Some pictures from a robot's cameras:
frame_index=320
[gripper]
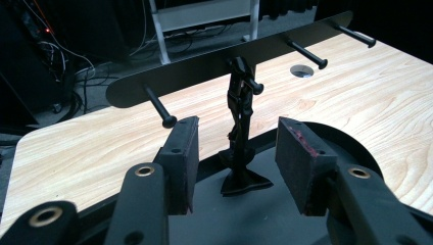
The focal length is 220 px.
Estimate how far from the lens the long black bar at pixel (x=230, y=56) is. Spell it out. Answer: Seventeen centimetres
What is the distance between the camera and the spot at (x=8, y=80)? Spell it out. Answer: One hundred nine centimetres
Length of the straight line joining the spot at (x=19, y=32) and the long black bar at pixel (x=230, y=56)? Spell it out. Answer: One hundred thirty-three centimetres
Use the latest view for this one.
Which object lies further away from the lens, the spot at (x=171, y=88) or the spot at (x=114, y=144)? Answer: The spot at (x=114, y=144)
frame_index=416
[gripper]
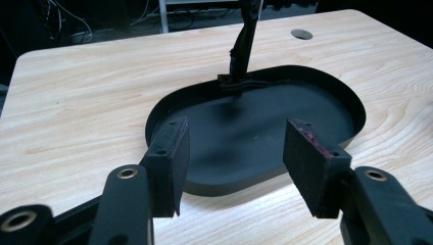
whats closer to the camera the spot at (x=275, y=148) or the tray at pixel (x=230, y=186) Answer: The tray at pixel (x=230, y=186)
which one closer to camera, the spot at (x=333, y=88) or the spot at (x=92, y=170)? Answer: The spot at (x=92, y=170)
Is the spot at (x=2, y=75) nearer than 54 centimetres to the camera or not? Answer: Nope
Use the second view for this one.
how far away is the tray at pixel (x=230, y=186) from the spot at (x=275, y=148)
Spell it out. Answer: Nine centimetres
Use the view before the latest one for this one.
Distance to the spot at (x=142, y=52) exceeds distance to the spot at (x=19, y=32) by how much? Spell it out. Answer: Seventy-seven centimetres
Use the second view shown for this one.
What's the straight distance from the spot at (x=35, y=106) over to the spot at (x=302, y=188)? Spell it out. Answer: Thirty-six centimetres
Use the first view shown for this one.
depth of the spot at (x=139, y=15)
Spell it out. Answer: One hundred sixty-eight centimetres
